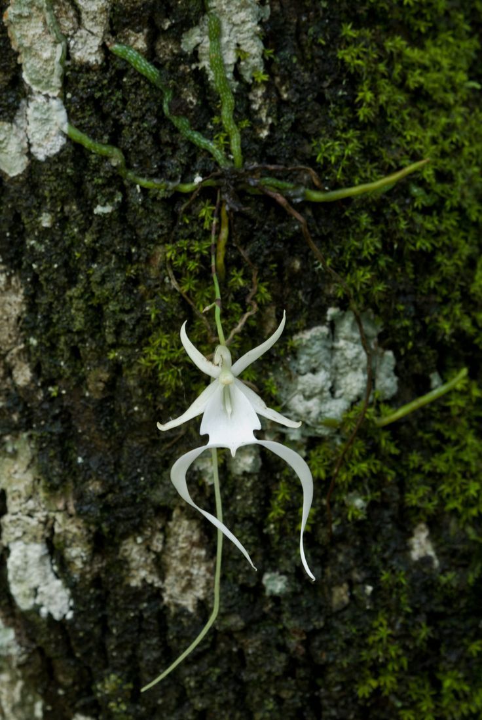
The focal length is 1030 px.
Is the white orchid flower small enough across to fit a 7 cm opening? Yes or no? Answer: Yes.
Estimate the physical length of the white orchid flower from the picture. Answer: 10.4 cm.
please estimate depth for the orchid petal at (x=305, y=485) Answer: 37.8 cm.
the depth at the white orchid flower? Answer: 38.0 cm.
